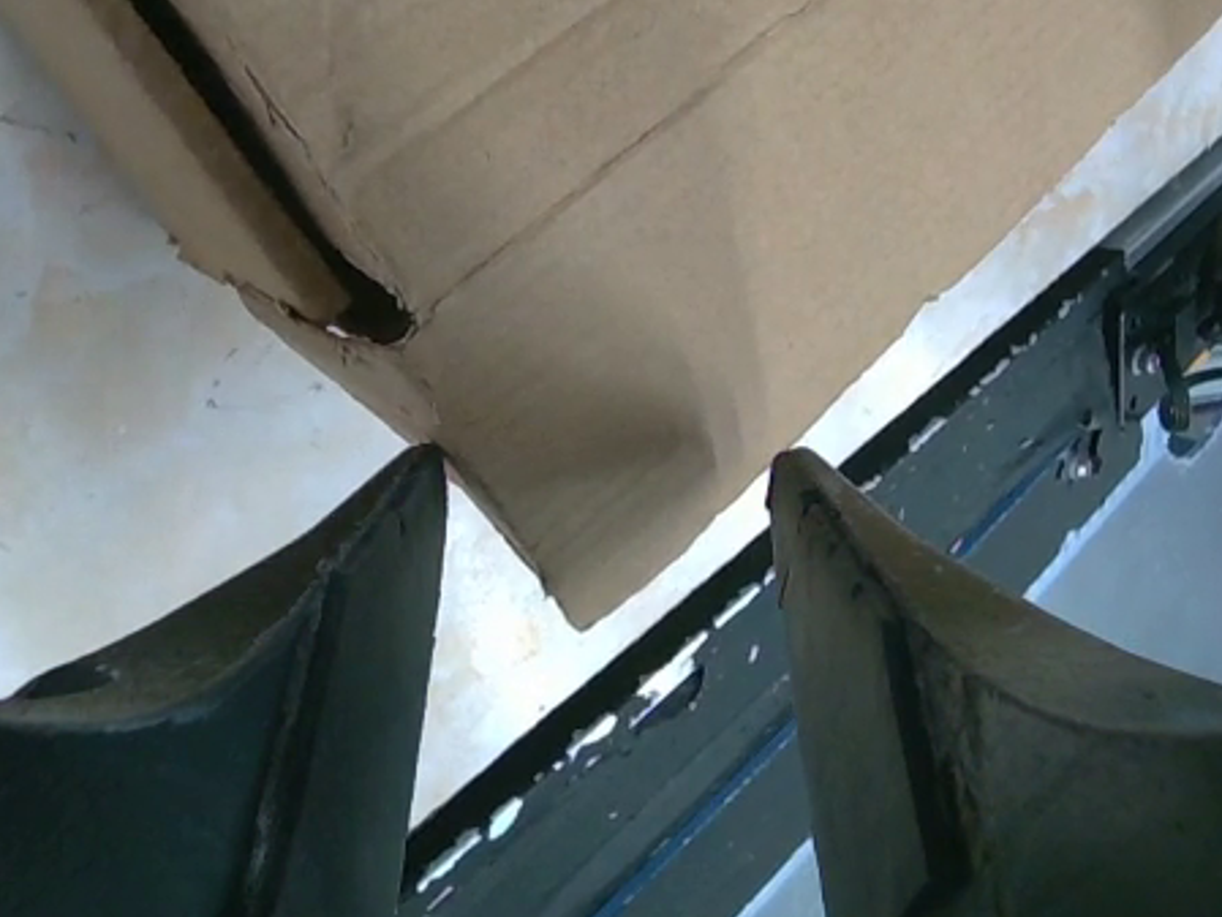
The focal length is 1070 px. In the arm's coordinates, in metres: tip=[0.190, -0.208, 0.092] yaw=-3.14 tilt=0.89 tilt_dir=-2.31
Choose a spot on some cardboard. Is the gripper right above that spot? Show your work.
Cardboard: pixel (646, 25)
Going straight down, the gripper lands at: (621, 475)
Error right in the picture ~ -0.001 m
Error up in the picture ~ 0.060 m
Picture right, in the arm's axes = (cos(yaw), sin(yaw)) = (cos(-3.14), sin(-3.14)) = (-1.000, -0.002)
Picture up, in the arm's axes = (-sin(yaw), cos(yaw)) = (0.002, -1.000)
Move = error right * picture right + error up * picture up = -0.001 * (-1.000, -0.002) + 0.060 * (0.002, -1.000) = (0.001, -0.060) m
New position = tip + move = (0.190, -0.208) + (0.001, -0.060) = (0.191, -0.268) m
Distance to move = sqrt(0.001**2 + (-0.060)**2) = 0.060 m
Lined up (within 0.02 m)? 0.060 >= 0.02, so no
